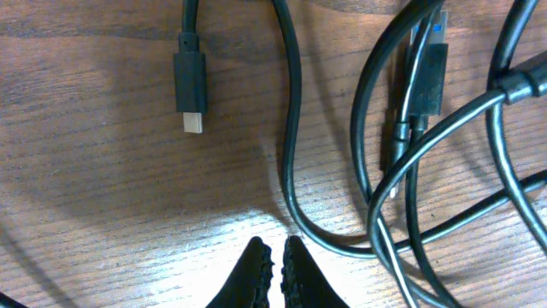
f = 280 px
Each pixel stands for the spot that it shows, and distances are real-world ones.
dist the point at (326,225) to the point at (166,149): 7 cm
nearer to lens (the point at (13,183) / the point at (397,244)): the point at (13,183)
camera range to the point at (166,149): 10 cm
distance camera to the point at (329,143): 11 cm
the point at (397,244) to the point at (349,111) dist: 7 cm
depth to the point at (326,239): 12 cm
